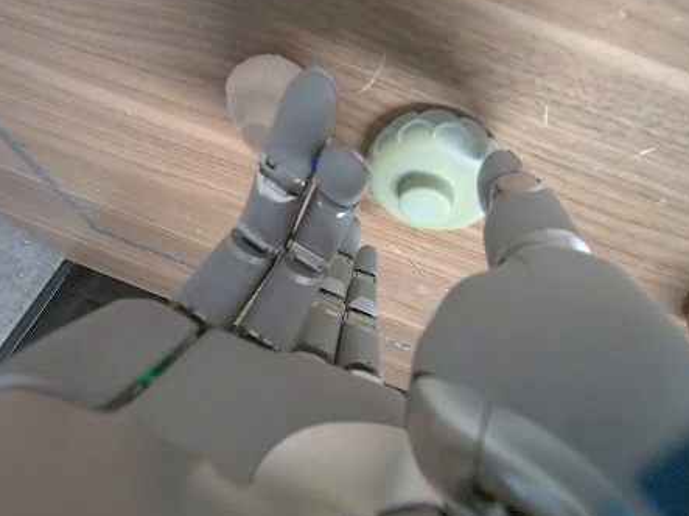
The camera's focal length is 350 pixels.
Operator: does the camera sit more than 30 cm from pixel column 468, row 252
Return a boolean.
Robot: false
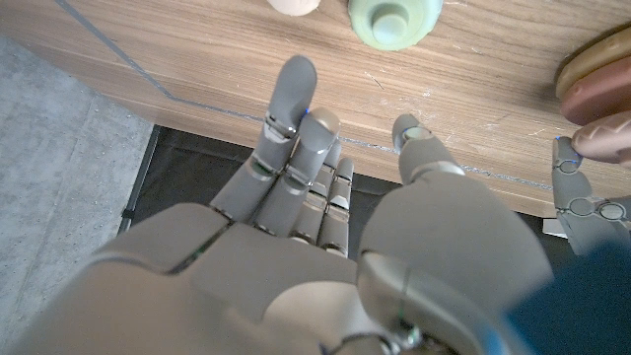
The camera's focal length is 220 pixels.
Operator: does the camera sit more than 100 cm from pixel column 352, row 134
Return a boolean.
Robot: false
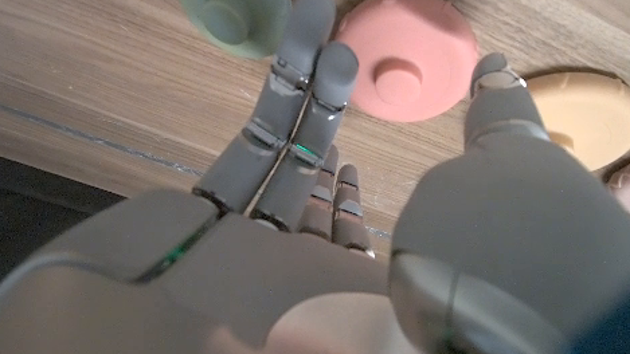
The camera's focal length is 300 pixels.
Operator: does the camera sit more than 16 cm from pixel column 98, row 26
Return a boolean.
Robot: true
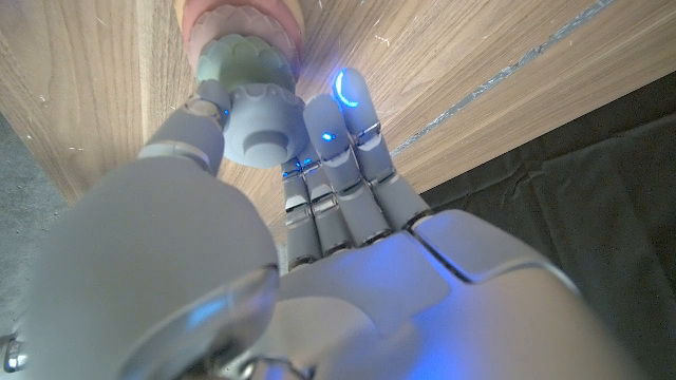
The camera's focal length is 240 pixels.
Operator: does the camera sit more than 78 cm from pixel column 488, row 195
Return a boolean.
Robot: false
